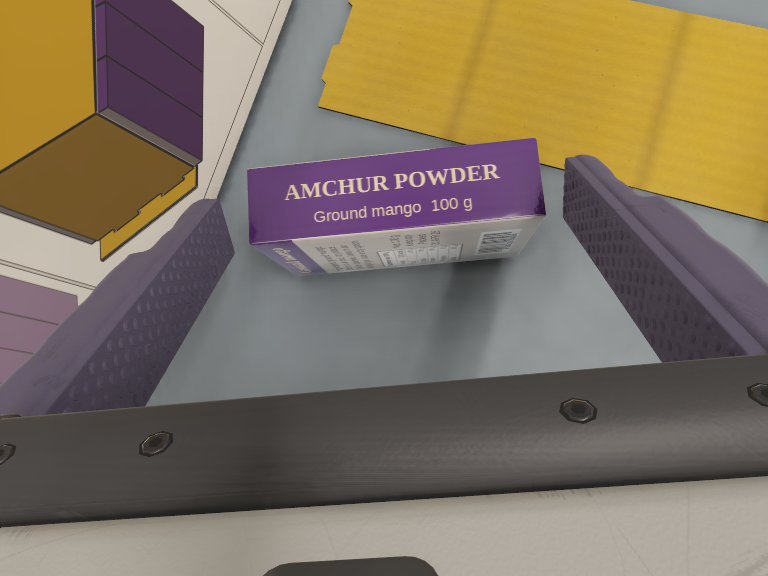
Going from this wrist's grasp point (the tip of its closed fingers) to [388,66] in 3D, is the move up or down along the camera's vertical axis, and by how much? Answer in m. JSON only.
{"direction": "up", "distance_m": 0.090}

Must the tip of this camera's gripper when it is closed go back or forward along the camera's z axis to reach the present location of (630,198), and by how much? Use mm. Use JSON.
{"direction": "back", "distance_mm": 52}

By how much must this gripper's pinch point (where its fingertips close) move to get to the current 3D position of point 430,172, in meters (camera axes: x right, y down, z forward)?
(0.015, -0.014, 0.003)

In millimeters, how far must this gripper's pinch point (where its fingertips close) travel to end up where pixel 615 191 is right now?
81

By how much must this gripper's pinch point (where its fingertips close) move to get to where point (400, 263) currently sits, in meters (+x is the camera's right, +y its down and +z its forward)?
(0.005, 0.019, 0.063)

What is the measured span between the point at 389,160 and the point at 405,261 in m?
0.07

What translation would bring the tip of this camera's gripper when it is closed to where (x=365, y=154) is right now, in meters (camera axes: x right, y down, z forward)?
(-0.013, -0.041, 0.084)

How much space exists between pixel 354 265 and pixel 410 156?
0.07 metres

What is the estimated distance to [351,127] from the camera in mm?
293

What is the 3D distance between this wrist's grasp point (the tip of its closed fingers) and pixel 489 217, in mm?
37

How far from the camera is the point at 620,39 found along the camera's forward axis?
284 mm

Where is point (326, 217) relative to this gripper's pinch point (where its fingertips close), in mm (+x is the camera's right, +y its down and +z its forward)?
(-25, 3, 4)

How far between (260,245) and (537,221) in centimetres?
10.9

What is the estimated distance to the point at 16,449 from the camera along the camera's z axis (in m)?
0.08

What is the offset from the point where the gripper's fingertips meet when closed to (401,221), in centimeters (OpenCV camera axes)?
(0.4, 0.5, 0.1)

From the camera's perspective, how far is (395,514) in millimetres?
61

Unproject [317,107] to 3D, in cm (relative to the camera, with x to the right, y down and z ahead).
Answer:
(-3.7, -10.0, 29.7)

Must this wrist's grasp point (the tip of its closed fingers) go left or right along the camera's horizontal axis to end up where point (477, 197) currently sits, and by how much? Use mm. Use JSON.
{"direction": "right", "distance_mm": 33}

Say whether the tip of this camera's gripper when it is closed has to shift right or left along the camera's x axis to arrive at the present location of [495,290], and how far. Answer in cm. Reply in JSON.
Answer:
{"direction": "right", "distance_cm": 5.4}

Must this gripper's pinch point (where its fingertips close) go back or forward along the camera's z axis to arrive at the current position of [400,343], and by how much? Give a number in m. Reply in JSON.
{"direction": "forward", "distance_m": 0.067}
